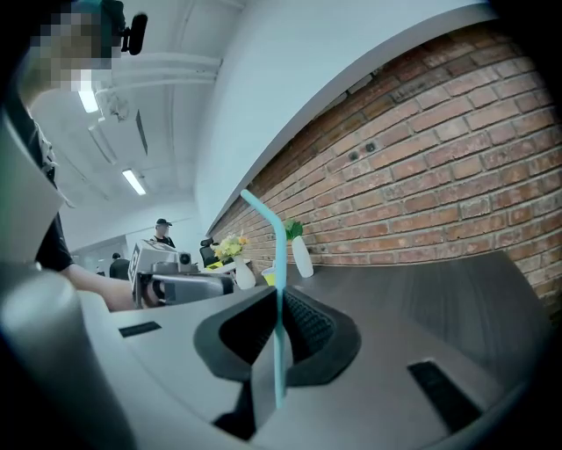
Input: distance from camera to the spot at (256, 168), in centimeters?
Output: ~82.3cm
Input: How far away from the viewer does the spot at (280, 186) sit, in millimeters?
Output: ~823mm
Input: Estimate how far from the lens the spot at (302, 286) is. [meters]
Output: ~0.549m
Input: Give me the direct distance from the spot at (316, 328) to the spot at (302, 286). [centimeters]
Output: ~54.0cm
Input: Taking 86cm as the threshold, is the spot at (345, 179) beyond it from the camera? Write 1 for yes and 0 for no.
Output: 0
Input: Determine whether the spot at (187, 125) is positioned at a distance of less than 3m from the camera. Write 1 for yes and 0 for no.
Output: 1
